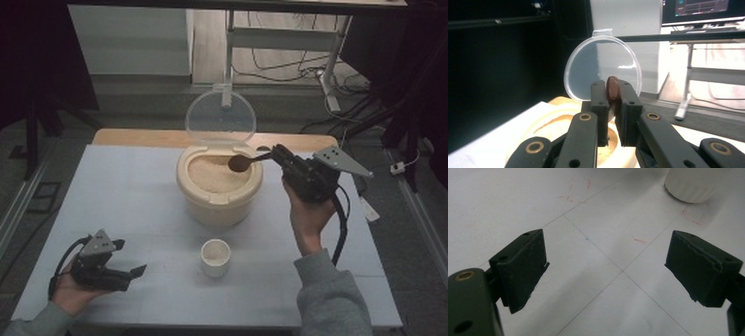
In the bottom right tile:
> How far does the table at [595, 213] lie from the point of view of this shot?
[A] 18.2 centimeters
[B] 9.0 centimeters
[A]
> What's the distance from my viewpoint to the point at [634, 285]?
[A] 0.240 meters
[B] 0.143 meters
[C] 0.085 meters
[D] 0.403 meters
[B]
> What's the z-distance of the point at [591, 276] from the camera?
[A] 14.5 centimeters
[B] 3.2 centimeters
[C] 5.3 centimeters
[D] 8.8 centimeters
[A]
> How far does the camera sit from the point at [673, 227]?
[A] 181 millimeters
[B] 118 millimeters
[A]
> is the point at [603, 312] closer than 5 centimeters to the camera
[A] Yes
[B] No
[B]
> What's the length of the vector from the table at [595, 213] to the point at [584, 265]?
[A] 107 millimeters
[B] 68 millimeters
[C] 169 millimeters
[B]
